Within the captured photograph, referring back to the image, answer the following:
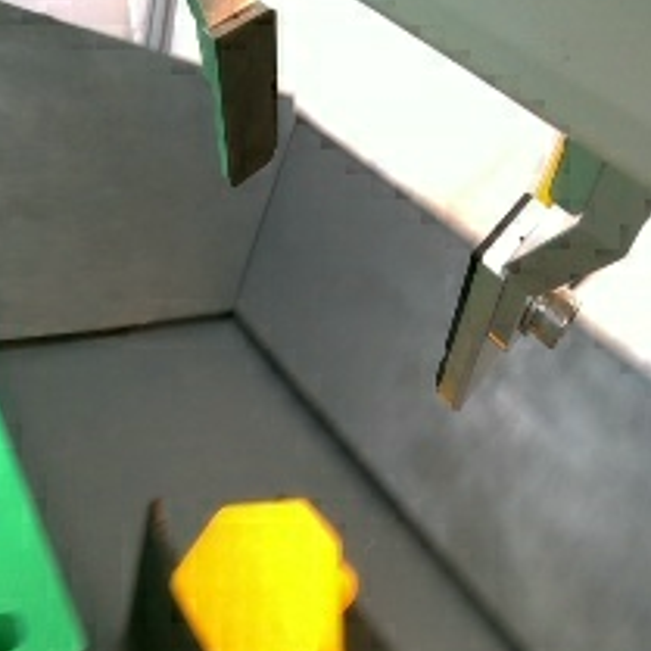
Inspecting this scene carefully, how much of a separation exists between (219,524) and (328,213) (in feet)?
1.22

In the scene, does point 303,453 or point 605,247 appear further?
point 303,453

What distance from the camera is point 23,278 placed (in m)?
0.37

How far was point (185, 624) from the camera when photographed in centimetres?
20.7

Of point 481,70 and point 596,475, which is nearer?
point 481,70

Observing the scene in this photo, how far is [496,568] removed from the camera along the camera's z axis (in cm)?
36.6

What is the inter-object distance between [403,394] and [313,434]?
8.6 centimetres

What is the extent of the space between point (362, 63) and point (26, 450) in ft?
1.90

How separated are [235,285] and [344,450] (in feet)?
0.61

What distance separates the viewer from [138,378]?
40.1 cm

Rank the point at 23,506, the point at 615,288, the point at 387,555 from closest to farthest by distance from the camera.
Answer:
the point at 23,506, the point at 387,555, the point at 615,288

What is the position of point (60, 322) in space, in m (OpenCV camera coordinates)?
(-0.215, -0.002, 0.388)

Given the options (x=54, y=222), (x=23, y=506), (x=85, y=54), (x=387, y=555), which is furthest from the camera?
(x=85, y=54)

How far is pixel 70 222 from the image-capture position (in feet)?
1.33

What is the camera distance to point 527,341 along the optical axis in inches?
17.20

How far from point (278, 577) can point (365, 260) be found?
0.34 metres

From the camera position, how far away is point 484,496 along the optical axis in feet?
1.28

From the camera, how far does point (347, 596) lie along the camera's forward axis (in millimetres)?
276

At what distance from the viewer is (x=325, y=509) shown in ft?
1.24

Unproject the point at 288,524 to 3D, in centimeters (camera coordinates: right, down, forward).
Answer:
(-1.6, 6.3, 20.2)

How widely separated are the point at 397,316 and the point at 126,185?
0.883ft

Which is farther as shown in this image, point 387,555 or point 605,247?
point 387,555

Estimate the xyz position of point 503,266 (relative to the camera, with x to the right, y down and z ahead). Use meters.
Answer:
(0.037, -0.009, 0.103)
